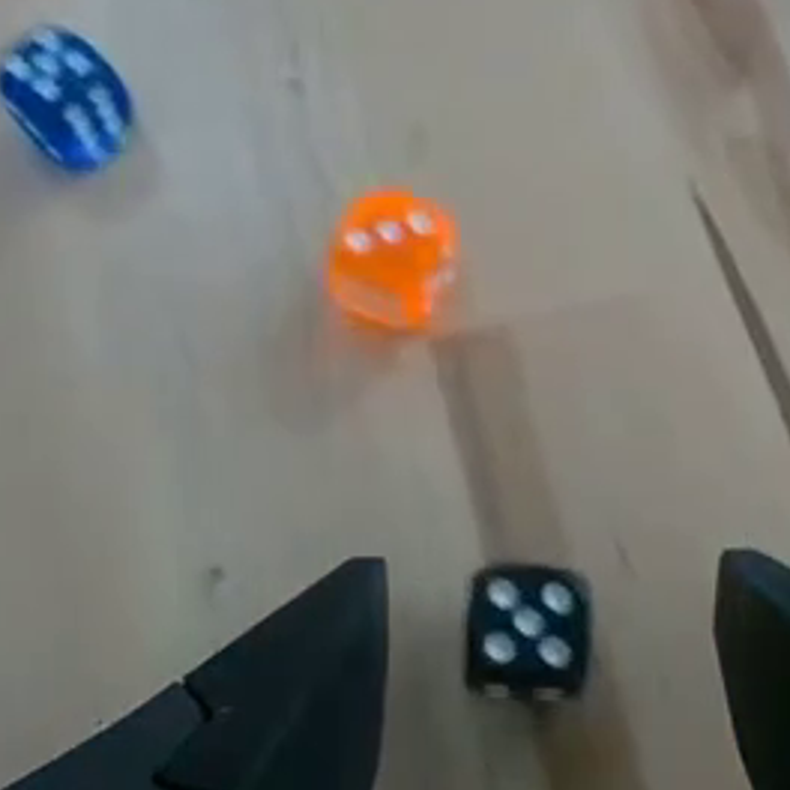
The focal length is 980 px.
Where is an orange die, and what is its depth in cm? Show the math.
Pixel: (390, 258)
Opposite edges: (379, 337), (404, 189)
Apparent size = √((404 - 379)² + (337 - 189)²) = 150 px
Physical size ≈ 2.0 cm
Distance from the camera = focal length · physical size / apparent size = 980 · 2.0 / 150 = 13.1 cm
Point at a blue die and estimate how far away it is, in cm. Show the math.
Pixel: (64, 94)
Opposite edges: (27, 137), (105, 58)
Apparent size = √((105 - 27)² + (137 - 58)²) = 111 px
Physical size ≈ 1.6 cm
Distance from the camera = focal length · physical size / apparent size = 980 · 1.6 / 111 = 14.1 cm
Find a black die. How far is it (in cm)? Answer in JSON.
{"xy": [525, 632], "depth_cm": 10.7}
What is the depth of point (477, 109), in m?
0.152
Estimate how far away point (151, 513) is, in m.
0.126
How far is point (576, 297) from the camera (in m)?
0.139
